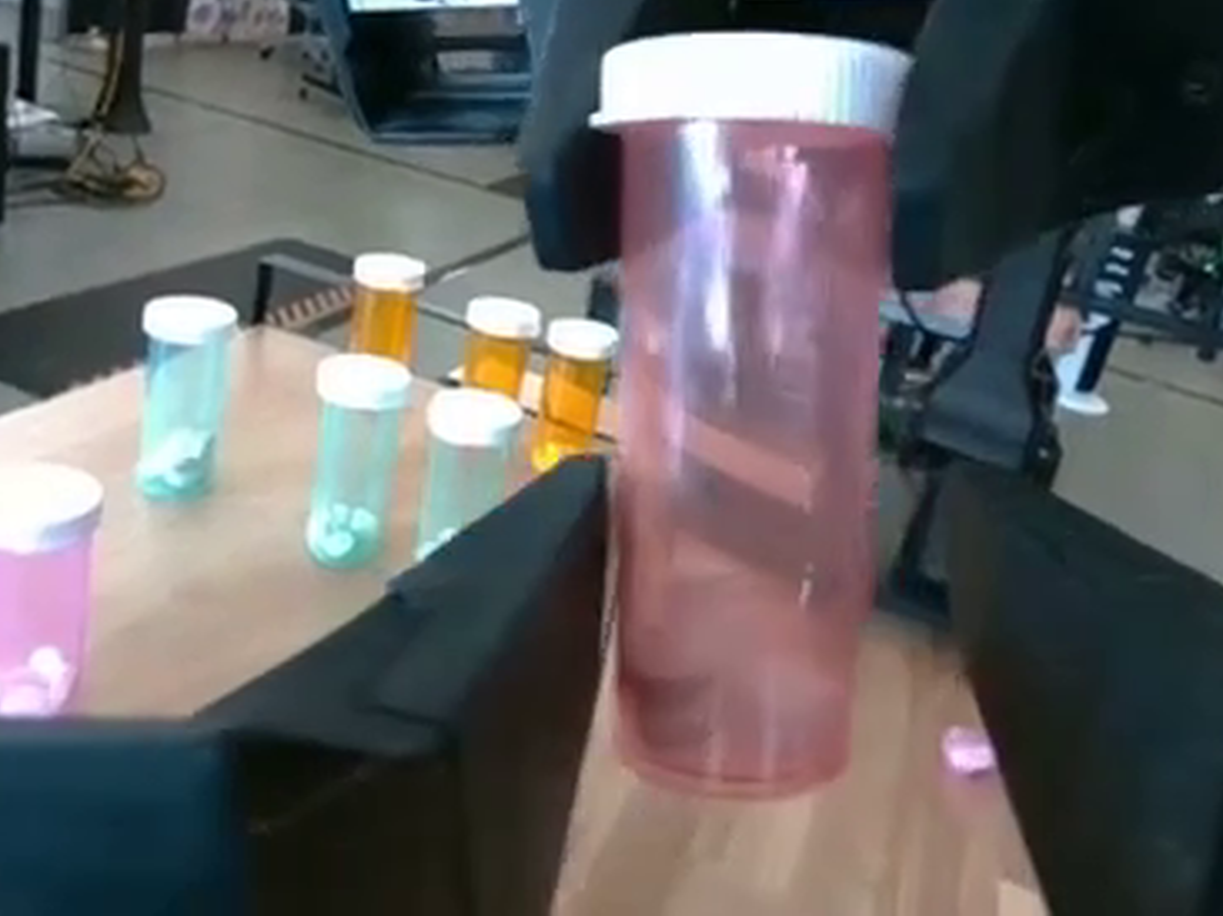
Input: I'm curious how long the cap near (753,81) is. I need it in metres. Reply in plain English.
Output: Based on the photo, the length of the cap near (753,81) is estimated at 0.028 metres.
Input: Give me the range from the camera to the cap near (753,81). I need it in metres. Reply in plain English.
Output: The distance from the camera to the cap near (753,81) is 0.095 metres.
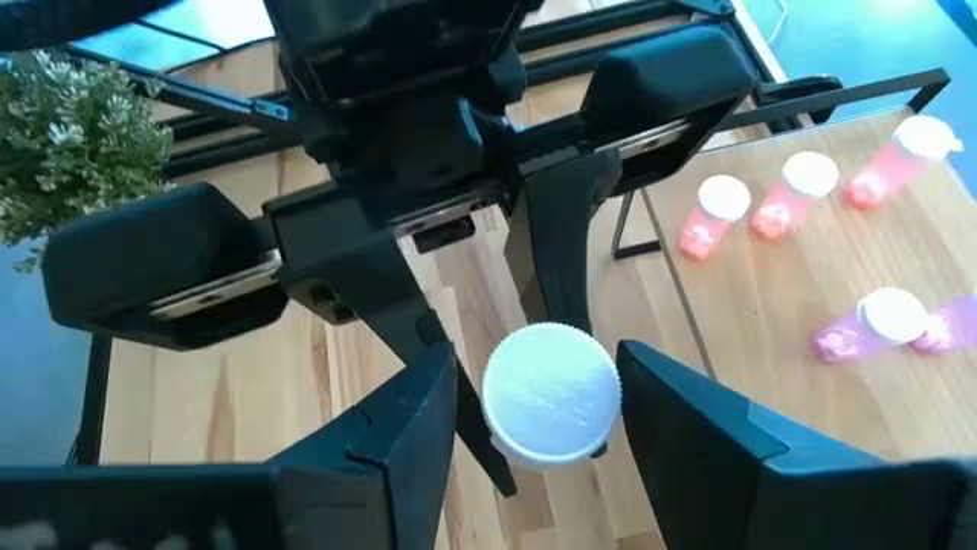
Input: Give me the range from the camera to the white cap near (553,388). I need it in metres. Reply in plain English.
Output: The distance from the camera to the white cap near (553,388) is 0.094 metres.
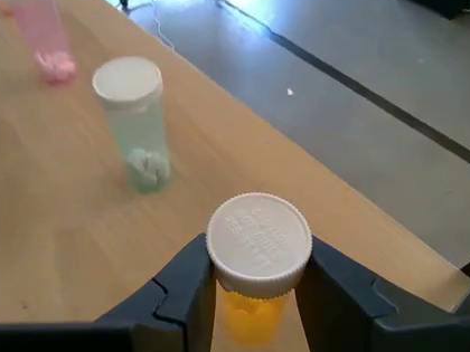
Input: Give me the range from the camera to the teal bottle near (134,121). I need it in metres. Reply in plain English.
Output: The distance from the camera to the teal bottle near (134,121) is 0.143 metres.
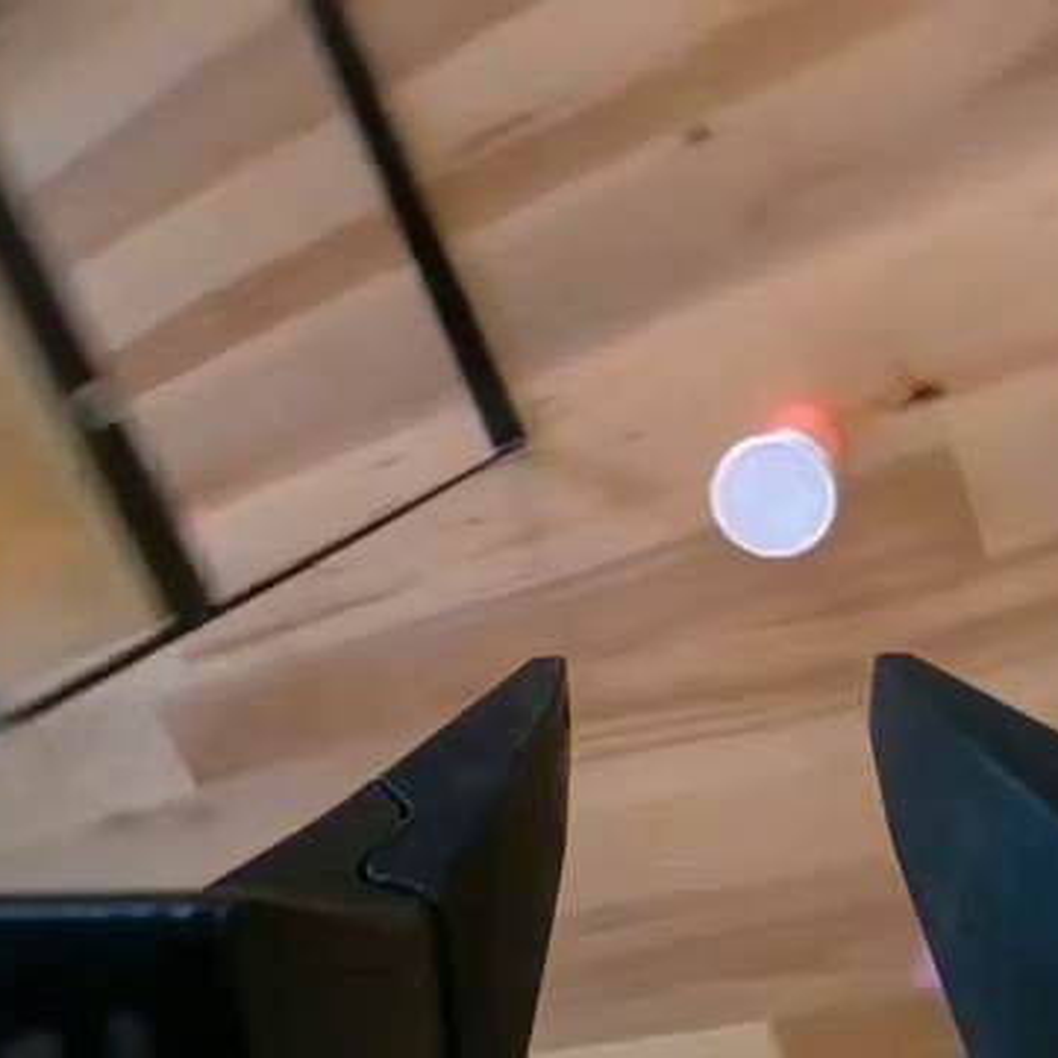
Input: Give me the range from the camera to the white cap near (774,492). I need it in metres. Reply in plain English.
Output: The distance from the camera to the white cap near (774,492) is 0.205 metres.
